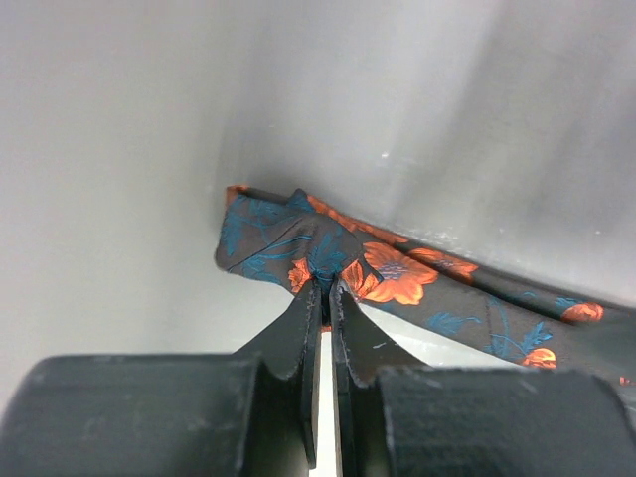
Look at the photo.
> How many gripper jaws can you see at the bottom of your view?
There are two gripper jaws.
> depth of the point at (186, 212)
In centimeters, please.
Its depth is about 18.1 centimeters.
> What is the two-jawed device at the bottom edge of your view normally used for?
It is used for grasping and holding objects.
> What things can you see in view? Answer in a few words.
Floral cloth, gripper jaws, pale surface
